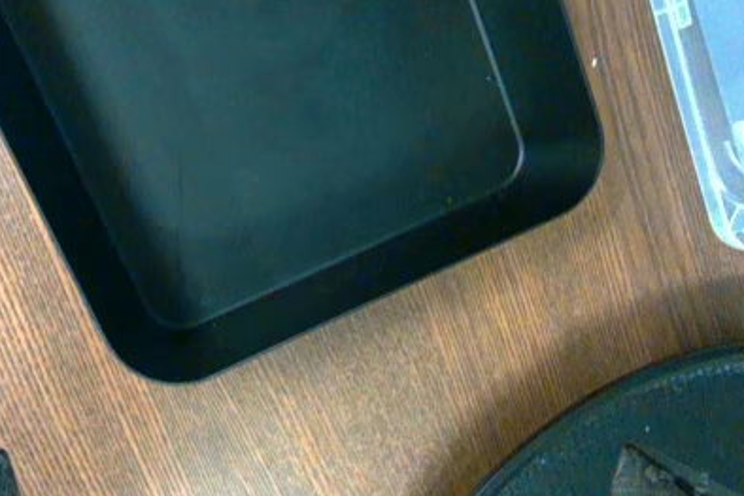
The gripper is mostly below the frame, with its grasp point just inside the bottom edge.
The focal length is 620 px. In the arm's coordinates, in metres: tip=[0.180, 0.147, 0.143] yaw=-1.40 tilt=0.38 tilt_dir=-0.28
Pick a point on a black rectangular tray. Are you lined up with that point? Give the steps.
Black rectangular tray: pixel (287, 95)
Where the gripper would land: (255, 309)
Gap right in the image ≈ 0.013 m
Gap up in the image ≈ 0.083 m
Image right, in the arm's axes = (cos(yaw), sin(yaw)) = (cos(-1.40), sin(-1.40)) = (0.170, -0.985)
Image up, in the arm's axes = (-sin(yaw), cos(yaw)) = (0.985, 0.170)
Move = gap right × image right + gap up × image up = 0.013 × (0.170, -0.985) + 0.083 × (0.985, 0.170) = (0.084, 0.001) m
Goal = tip + move = (0.180, 0.147) + (0.084, 0.001) = (0.264, 0.148) m
Distance to move = √(0.084² + 0.001²) = 0.084 m
Lined up (within 0.02 m)? 0.084 ≥ 0.02, so no
